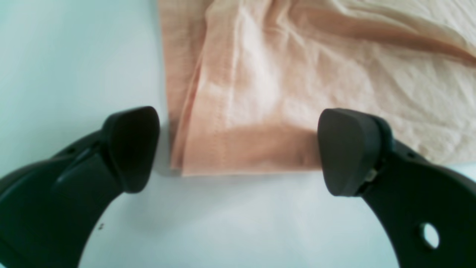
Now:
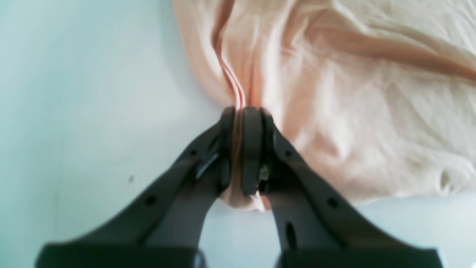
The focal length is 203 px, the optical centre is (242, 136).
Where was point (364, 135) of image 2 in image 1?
hidden
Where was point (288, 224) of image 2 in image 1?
on the gripper
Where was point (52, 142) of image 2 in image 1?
hidden
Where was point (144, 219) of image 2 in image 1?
on the gripper
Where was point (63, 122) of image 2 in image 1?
hidden
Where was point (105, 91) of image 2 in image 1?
hidden
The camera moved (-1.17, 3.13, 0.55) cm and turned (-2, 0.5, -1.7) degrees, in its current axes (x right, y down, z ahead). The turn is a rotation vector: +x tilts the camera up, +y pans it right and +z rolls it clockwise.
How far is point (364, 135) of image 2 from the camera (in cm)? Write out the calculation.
Match in image 1: hidden, so can't triangulate
Estimated depth ≈ 14.5 cm
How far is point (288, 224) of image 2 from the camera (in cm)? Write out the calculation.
Match in image 1: it moves with the camera, so can't triangulate
Estimated depth ≈ 8.1 cm
